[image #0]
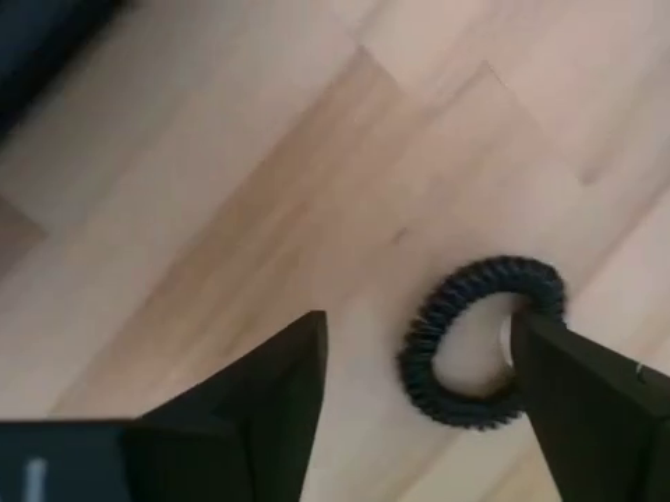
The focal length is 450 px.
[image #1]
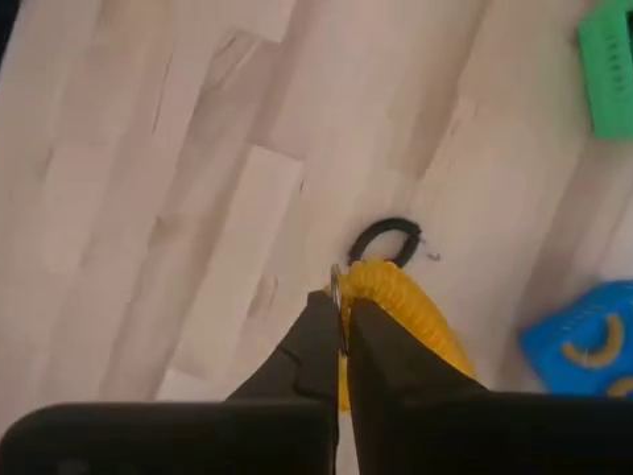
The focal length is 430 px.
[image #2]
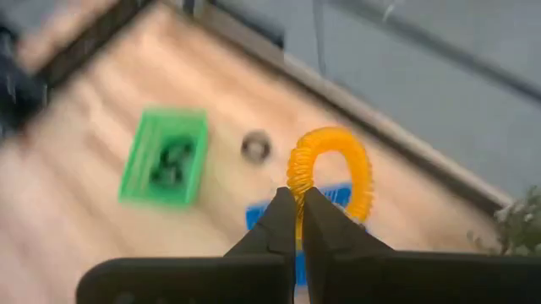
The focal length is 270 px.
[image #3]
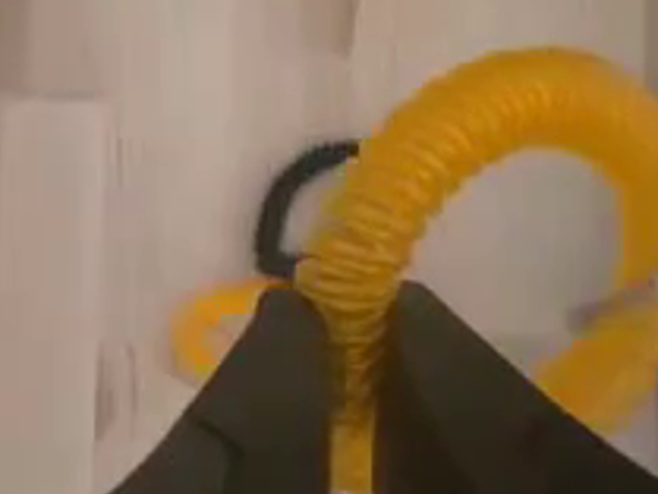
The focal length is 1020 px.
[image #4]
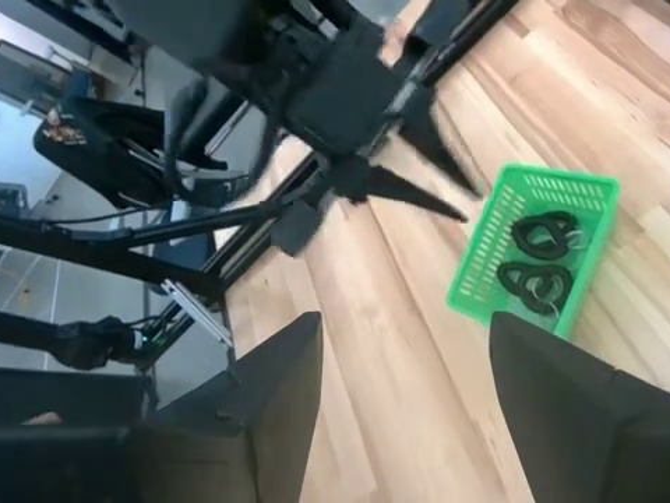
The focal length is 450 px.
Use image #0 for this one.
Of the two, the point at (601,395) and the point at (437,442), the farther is the point at (437,442).
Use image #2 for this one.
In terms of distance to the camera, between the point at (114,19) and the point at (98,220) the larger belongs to the point at (114,19).
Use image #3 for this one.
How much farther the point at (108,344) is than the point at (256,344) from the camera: 29.7 cm.
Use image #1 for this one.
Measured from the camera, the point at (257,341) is 34.2 cm away.
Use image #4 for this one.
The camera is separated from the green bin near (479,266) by 44.4 cm.
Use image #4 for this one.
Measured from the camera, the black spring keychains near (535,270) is 42.8 cm away.
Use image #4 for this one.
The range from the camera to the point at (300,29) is 25.1 cm.
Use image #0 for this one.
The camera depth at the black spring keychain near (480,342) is 11.5 cm.
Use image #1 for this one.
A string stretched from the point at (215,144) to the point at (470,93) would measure 20.3 cm.
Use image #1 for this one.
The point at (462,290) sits 35.1 cm from the camera.
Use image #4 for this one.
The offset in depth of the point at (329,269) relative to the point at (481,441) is 22.8 cm.
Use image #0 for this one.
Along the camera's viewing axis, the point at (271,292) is 10.3 cm out.
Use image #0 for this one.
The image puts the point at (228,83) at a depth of 9.3 cm.
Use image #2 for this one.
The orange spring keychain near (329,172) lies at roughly 44.7 cm from the camera.
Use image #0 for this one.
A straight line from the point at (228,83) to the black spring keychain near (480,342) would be 8.6 cm long.
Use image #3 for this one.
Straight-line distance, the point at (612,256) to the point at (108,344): 19.4 cm.
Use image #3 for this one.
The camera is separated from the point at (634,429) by 40.0 cm.
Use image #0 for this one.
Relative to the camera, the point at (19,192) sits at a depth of 9.1 cm.
